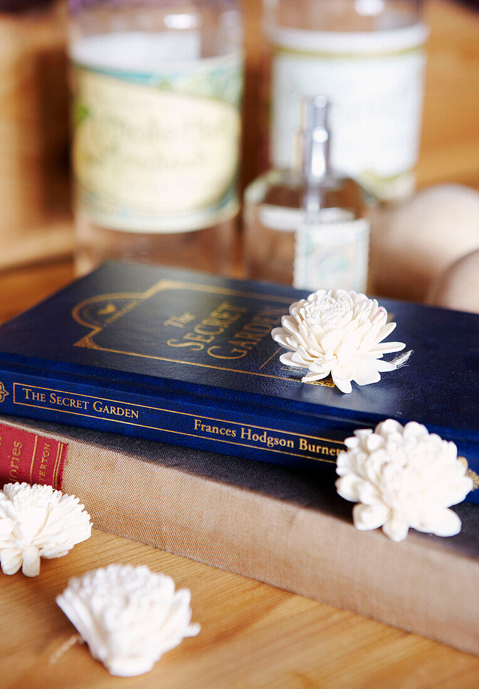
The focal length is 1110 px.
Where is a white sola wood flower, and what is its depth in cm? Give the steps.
Location: (128, 615)
Opposite edges: (57, 597), (197, 633)
Size in the image = √((197 − 57)² + (633 − 597)²) = 145 px
True size ≈ 4.2 cm
Depth = focal length × true size / size in the image = 1110 × 4.2 / 145 = 32.2 cm
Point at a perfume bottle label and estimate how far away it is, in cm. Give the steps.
Location: (157, 145)
Opposite edges: (80, 209), (241, 74)
Size in the image = √((241 − 80)² + (209 − 74)²) = 210 px
True size ≈ 10.1 cm
Depth = focal length × true size / size in the image = 1110 × 10.1 / 210 = 53.4 cm
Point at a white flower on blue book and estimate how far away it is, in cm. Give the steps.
Location: (338, 339)
Opposite edges: (274, 328), (409, 354)
Size in the image = √((409 − 274)² + (354 − 328)²) = 137 px
True size ≈ 4.6 cm
Depth = focal length × true size / size in the image = 1110 × 4.6 / 137 = 37.3 cm
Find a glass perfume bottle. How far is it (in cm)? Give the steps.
Location: (307, 217)
Opposite edges: (307, 289), (309, 97)
Size in the image = √((309 − 307)² + (289 − 97)²) = 192 px
True size ≈ 8.9 cm
Depth = focal length × true size / size in the image = 1110 × 8.9 / 192 = 51.5 cm
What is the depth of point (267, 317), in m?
0.43
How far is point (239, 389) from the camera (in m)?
0.37
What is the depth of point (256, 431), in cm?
36.7
